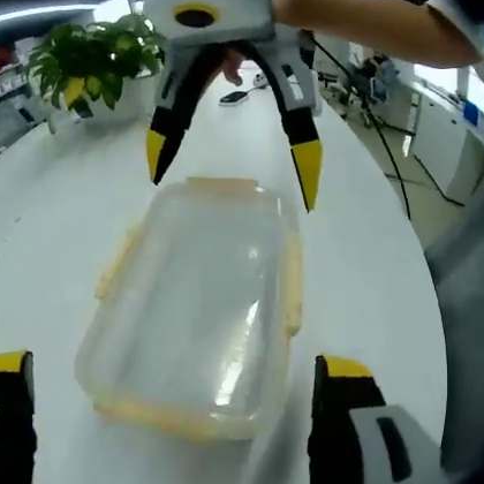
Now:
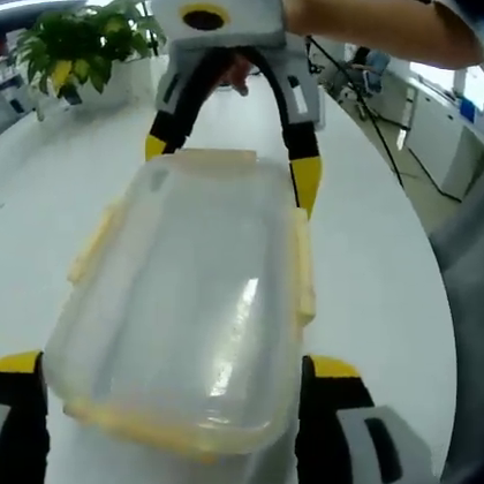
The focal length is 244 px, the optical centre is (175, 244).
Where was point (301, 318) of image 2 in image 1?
[289, 332]
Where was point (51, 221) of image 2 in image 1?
[68, 237]
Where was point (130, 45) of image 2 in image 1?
[140, 61]
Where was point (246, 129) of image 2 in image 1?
[252, 147]
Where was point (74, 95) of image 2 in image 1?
[85, 109]
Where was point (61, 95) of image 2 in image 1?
[72, 107]
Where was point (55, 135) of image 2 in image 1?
[68, 149]
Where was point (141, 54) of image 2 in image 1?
[150, 71]
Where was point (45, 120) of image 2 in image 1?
[57, 133]
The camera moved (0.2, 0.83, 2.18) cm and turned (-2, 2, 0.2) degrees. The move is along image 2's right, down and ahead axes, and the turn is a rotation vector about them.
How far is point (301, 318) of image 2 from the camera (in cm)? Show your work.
Same point in image 1: (289, 332)
Lens distortion: too large to triangulate
Depth by eye ≈ 9.1 cm
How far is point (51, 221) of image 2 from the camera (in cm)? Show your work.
Same point in image 1: (68, 237)
Lens distortion: too large to triangulate
Depth by eye ≈ 27.0 cm
